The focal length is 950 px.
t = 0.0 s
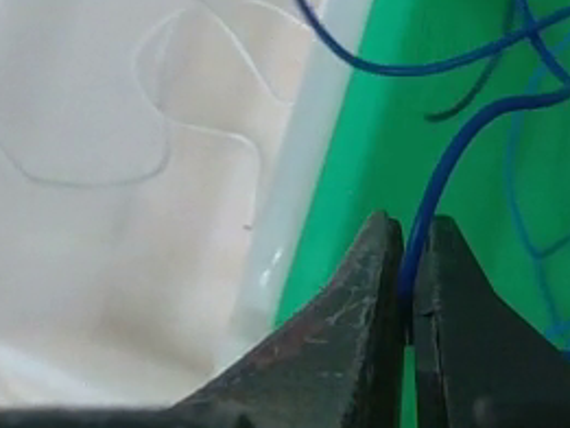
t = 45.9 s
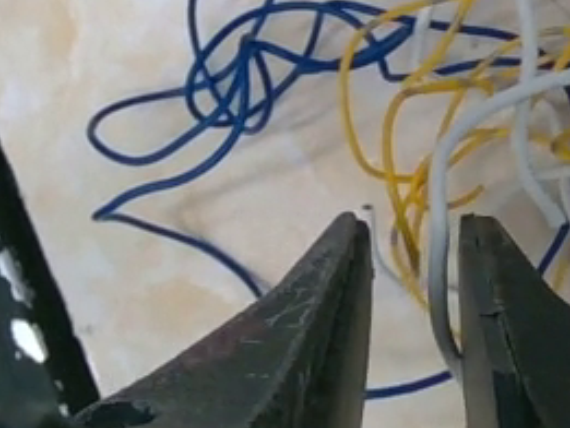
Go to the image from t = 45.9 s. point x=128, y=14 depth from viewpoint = 0.24m
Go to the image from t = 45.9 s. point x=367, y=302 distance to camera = 0.14m
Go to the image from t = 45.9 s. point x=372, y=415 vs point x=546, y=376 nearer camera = Point x=546, y=376
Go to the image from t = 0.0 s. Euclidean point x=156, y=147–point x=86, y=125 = 0.03m
